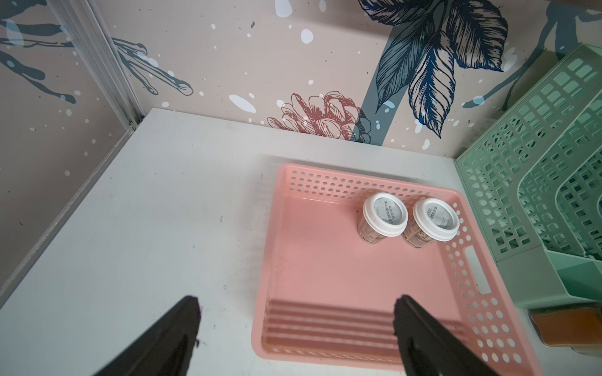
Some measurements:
Is it more than 0.82m from the camera to the basket at column 325, row 260? (Y/N)

N.

From where this photo was taken, how far away is the spot at pixel column 445, row 315 (m)? Just the number.

0.344

Could you figure out which of the spot at pixel column 429, row 216 and the spot at pixel column 127, row 90 is farther away?

spot at pixel column 127, row 90

Who's closer to the camera, the spot at pixel column 214, row 243 or the spot at pixel column 467, row 115?

spot at pixel column 214, row 243

Distance of the spot at pixel column 445, row 315 relative to the basket at column 325, row 260 (m)? Just the number.

0.208

I'd like the distance from the camera to the spot at pixel column 524, row 267. (Unit: m) Just the number.

0.340

Find the depth of the spot at pixel column 444, row 321. (Unit: m) Just the number.

0.338

